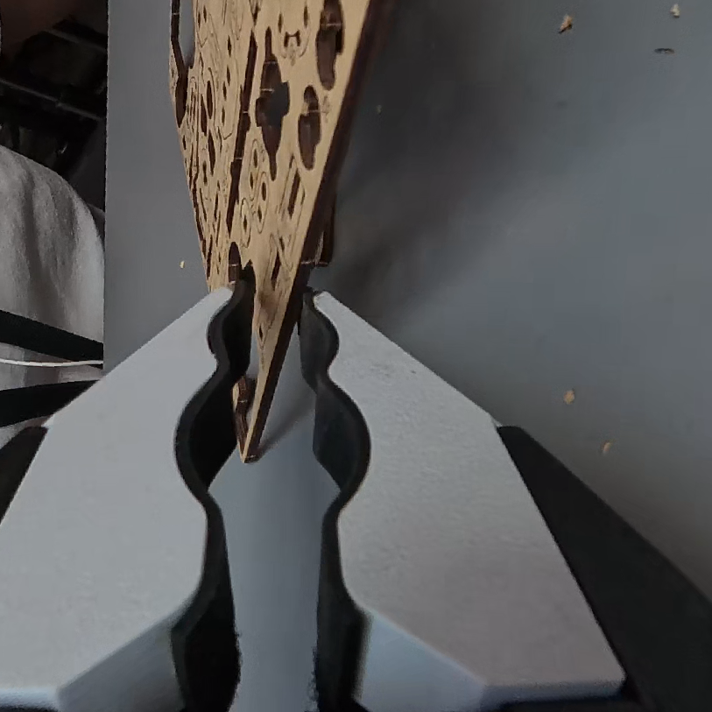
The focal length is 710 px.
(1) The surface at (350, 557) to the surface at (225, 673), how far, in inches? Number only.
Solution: 5.4
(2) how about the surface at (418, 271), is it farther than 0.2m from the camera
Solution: Nope.
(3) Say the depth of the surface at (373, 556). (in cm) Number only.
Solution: 7.7
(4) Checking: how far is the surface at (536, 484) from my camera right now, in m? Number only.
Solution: 0.088
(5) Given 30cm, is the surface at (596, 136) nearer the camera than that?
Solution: Yep.
